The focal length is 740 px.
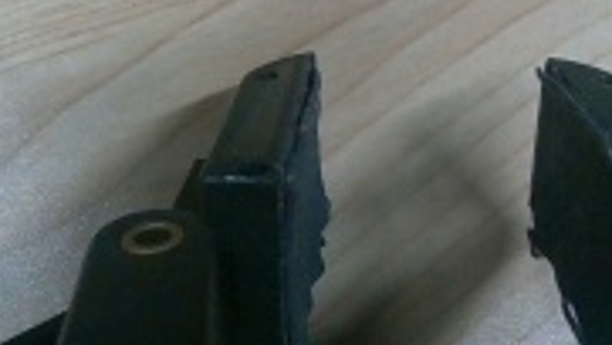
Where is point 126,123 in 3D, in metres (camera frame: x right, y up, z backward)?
(-0.027, 0.008, -0.113)

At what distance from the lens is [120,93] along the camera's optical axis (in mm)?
114

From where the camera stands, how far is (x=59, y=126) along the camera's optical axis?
11.2 cm

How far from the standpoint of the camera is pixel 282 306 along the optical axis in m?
0.075

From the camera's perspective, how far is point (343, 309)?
0.350 feet

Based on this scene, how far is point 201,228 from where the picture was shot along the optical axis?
7.2 centimetres

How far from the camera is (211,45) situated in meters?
0.118

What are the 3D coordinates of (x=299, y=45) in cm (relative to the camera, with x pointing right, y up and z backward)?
(-0.1, 2.1, -12.0)

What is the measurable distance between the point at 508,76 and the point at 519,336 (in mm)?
43

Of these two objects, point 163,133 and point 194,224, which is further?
point 163,133

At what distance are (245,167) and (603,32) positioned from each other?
85mm

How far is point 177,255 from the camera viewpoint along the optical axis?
0.227 ft

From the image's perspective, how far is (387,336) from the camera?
4.17 inches

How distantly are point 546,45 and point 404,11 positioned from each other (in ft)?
0.085

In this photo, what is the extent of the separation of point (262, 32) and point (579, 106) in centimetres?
5.7

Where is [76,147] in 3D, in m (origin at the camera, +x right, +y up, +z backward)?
(-0.034, 0.004, -0.111)

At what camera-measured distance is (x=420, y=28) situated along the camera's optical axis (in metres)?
0.124

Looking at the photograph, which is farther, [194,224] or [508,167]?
[508,167]

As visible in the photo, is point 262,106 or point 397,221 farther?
point 397,221
